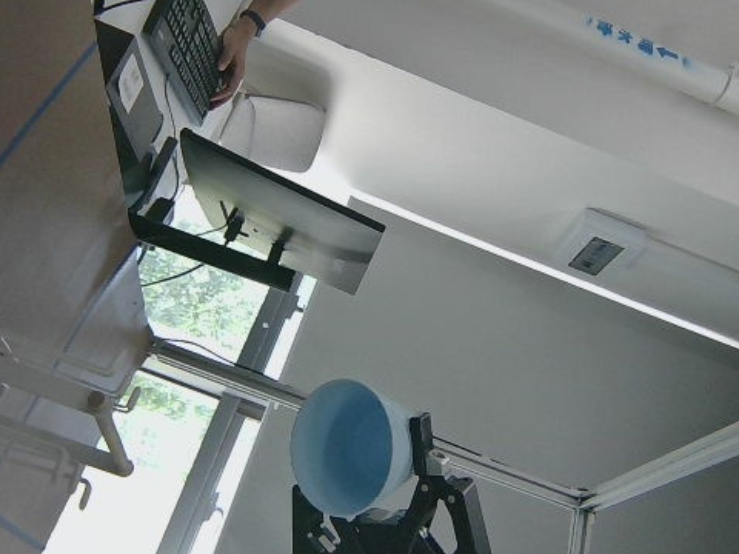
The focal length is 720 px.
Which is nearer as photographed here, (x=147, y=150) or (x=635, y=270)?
(x=147, y=150)

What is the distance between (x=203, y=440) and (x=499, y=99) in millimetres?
1617

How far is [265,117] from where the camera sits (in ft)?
8.234

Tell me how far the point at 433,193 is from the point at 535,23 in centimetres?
74.9

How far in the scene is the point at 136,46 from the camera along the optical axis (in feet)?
3.001

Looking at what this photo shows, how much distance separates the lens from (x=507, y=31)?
7.892 feet

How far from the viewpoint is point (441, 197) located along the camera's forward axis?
9.227 feet

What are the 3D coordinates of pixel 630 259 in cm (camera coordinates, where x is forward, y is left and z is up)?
(263.3, -97.2, 6.6)

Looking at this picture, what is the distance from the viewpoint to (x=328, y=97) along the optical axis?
251.7 cm

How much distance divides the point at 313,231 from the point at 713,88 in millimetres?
1823

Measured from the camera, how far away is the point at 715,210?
236.7cm

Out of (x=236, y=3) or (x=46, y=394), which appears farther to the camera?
(x=236, y=3)

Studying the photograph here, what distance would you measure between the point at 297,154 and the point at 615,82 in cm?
115.1

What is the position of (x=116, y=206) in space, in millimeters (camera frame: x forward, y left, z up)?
(962, 336, 93)

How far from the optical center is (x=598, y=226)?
8.337 feet

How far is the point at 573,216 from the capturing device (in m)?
2.632
